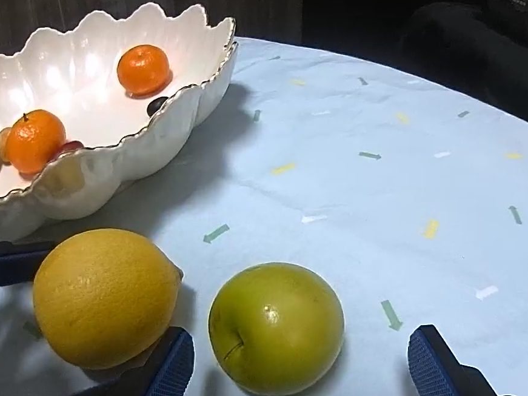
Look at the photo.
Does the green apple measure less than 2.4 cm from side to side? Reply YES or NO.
NO.
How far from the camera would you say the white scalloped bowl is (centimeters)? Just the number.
28.8
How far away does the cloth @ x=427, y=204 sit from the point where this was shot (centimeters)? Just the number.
20.9
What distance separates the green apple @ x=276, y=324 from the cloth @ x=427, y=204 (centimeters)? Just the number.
13.5
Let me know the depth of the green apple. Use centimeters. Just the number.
11.1
